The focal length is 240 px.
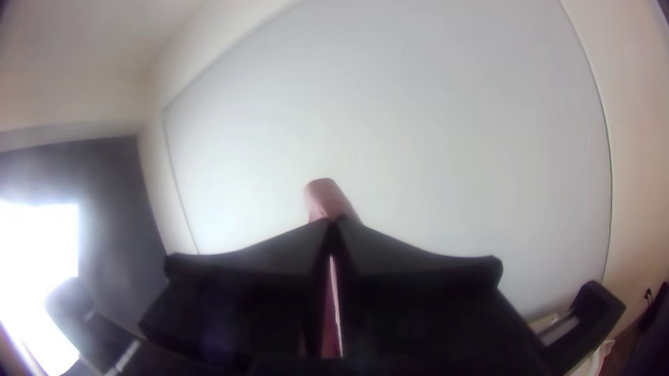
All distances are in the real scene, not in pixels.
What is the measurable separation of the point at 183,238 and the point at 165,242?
410mm

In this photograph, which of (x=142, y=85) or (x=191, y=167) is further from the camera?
(x=142, y=85)

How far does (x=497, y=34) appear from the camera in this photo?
1.524ft

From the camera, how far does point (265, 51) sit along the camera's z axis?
771 millimetres

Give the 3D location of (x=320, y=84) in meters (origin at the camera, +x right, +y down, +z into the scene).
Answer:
(-0.043, -0.227, 0.697)

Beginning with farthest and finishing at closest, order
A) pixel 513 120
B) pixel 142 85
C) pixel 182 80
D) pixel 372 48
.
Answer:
pixel 142 85 > pixel 182 80 > pixel 372 48 > pixel 513 120

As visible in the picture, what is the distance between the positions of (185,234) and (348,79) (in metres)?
1.298

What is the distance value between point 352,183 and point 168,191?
1214mm

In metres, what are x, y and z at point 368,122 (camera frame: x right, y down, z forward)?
(0.093, -0.104, 0.651)

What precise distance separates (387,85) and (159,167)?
1.447 meters

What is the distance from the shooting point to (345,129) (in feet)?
2.236

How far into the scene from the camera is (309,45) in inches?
27.40

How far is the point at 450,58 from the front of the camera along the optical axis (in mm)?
535

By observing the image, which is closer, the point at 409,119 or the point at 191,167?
the point at 409,119

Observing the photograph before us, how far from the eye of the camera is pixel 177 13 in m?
0.900

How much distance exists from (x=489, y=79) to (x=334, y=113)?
0.450 m

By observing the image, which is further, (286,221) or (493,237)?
(286,221)

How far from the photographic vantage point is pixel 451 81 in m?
0.544

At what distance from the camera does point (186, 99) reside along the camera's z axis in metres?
1.015

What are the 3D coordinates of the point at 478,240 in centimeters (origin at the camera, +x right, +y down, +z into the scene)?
(40.0, 22.6, 55.4)

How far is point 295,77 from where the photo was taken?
73.2cm

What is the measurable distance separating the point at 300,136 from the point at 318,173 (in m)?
0.132

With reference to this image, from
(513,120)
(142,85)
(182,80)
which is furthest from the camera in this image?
(142,85)
